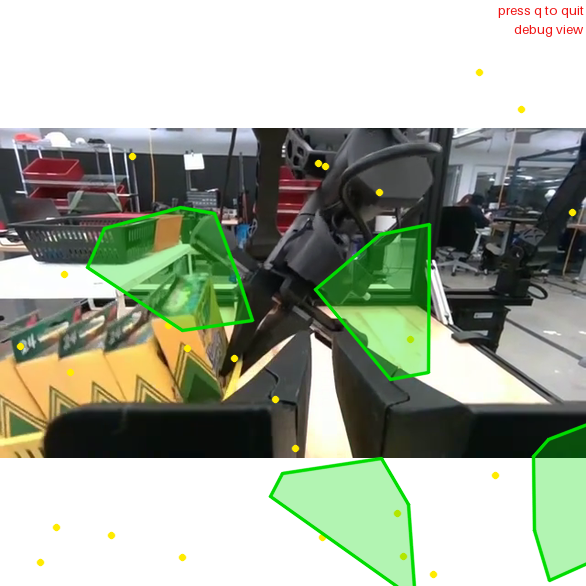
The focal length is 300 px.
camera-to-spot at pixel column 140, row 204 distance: 361.7 cm
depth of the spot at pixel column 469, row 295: 70.2 cm
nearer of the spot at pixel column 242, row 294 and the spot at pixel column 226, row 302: the spot at pixel column 242, row 294
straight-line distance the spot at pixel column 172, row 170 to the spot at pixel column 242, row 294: 392.8 cm
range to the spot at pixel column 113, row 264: 40.7 cm
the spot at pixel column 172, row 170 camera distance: 357.0 cm
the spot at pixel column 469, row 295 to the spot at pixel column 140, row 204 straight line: 388.7 cm
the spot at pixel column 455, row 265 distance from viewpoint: 361.3 cm
